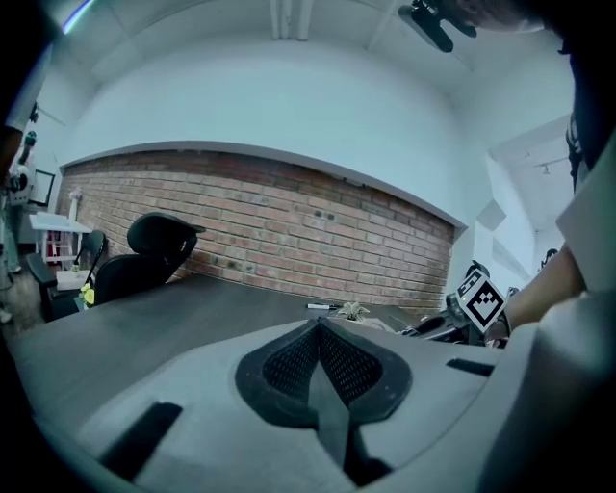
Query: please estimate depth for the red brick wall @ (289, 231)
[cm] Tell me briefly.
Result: The estimated depth of the red brick wall @ (289, 231) from the camera is 71.9 centimeters.
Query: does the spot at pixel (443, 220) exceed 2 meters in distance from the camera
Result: No.
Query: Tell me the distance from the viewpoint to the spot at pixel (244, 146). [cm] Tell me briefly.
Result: The camera is separated from the spot at pixel (244, 146) by 57.1 centimeters.
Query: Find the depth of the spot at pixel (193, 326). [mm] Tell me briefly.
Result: The distance from the camera to the spot at pixel (193, 326) is 276 millimeters.
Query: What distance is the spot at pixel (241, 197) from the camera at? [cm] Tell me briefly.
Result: The range from the camera to the spot at pixel (241, 197) is 68.2 centimeters.
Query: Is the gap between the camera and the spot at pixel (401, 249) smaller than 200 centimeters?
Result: Yes.
